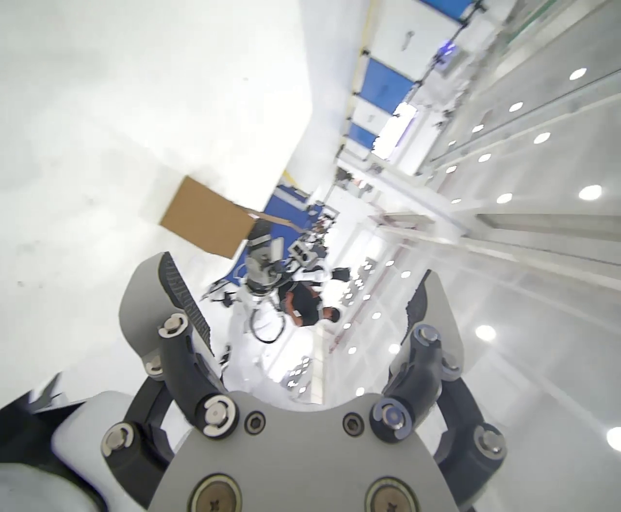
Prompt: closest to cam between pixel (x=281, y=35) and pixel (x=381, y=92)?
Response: pixel (x=281, y=35)

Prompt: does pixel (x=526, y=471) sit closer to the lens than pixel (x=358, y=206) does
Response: yep

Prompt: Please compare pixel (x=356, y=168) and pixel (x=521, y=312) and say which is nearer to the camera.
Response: pixel (x=521, y=312)

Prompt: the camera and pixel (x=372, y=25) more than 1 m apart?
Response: yep

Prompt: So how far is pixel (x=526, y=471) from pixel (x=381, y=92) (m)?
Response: approx. 6.50 m

